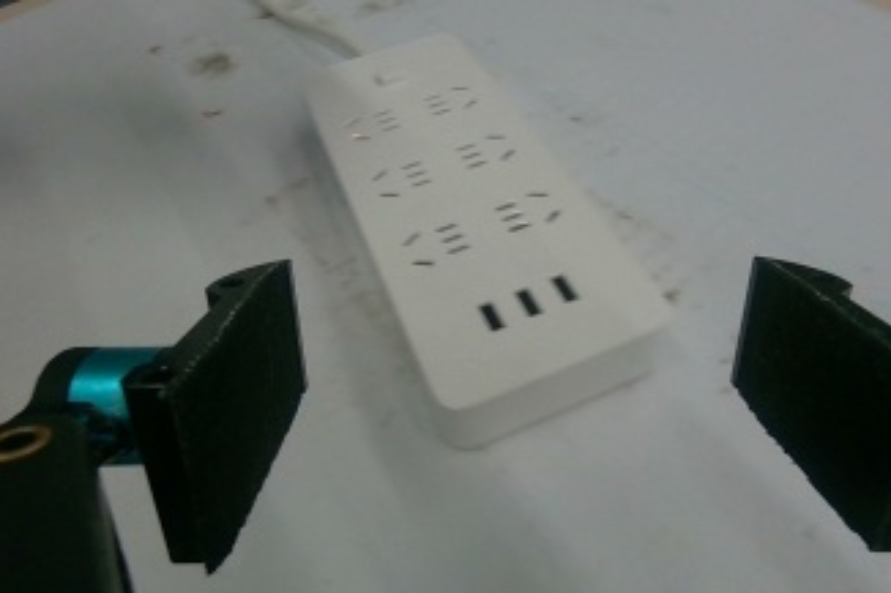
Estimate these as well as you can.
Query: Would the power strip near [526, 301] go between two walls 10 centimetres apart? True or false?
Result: True
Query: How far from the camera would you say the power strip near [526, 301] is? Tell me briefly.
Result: Somewhere near 21 centimetres.
